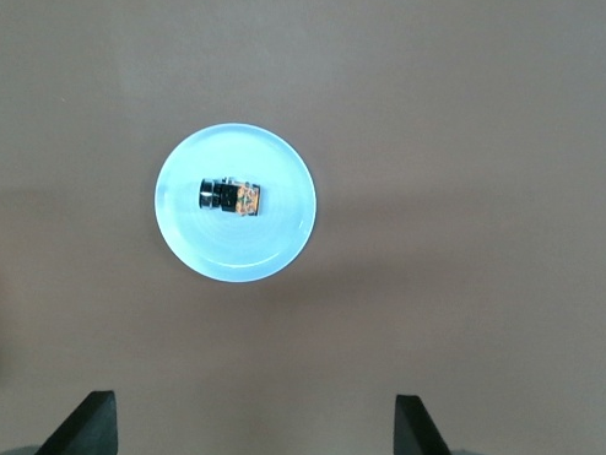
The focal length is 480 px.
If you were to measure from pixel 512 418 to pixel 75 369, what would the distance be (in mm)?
586

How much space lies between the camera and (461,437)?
2.126 ft

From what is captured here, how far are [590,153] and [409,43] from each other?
0.26 m

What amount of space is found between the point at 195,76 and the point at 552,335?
1.803 ft

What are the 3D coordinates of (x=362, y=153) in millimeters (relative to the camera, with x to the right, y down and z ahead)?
(69, -86, 558)

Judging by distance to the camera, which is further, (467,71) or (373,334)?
(373,334)

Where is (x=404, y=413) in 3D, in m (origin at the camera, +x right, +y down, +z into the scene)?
(0.029, 0.053, 0.135)

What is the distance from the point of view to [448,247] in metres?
0.59

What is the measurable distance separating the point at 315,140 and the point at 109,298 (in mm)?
319

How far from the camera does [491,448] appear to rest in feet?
2.15

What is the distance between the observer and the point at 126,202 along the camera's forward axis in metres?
0.56

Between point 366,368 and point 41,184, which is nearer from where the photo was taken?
point 41,184

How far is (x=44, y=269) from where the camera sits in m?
0.57

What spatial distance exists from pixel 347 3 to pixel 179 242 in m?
0.33

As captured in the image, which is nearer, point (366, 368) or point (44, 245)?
point (44, 245)

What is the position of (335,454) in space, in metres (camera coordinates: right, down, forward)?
(0.044, 0.312, 0.646)

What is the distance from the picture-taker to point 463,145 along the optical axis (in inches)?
22.07

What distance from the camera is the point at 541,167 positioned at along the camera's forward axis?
0.57 meters

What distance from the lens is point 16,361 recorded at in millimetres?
596

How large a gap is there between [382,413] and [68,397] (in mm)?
417

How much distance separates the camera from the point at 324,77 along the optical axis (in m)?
0.54
